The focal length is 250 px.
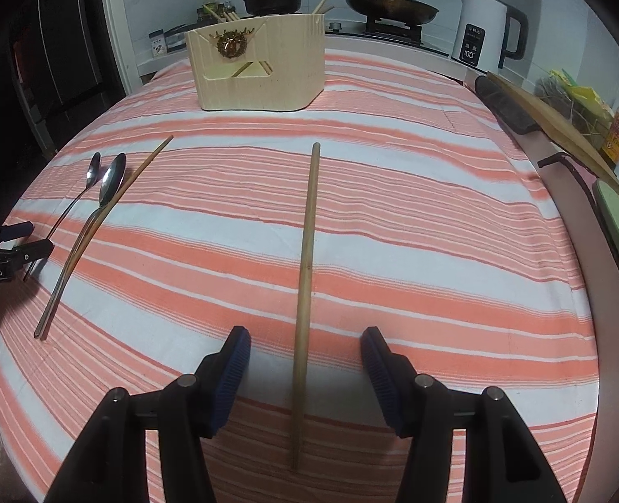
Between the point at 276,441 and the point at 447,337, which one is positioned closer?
the point at 276,441

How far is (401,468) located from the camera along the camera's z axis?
80mm

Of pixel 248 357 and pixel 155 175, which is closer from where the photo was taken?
pixel 248 357

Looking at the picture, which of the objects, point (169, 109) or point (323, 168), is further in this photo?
point (169, 109)

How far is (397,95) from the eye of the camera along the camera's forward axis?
1.038 ft

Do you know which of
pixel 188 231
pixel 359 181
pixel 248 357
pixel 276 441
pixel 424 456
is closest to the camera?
pixel 424 456

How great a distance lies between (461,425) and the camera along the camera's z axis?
58 millimetres

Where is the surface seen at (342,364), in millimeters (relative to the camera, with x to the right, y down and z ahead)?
(16, 55, 114)

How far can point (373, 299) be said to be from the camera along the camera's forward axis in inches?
5.25

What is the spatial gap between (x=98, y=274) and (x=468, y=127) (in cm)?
42.8

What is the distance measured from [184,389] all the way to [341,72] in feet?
1.626

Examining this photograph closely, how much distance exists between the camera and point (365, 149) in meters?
0.217

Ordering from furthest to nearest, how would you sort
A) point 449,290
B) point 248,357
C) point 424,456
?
point 449,290
point 248,357
point 424,456

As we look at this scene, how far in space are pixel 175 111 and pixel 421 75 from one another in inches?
19.60

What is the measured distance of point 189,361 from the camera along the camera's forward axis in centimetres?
11.2

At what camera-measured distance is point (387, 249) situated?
15.2cm

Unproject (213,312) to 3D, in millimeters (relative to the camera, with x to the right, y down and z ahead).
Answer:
(-52, 33, 129)

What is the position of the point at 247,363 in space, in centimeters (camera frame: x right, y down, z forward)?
(-3.0, 5.3, 11.0)

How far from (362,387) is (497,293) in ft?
0.355

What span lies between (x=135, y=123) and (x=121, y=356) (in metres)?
0.374

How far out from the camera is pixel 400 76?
0.398 meters

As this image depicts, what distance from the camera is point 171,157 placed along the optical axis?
221 mm

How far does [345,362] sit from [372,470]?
0.058 meters
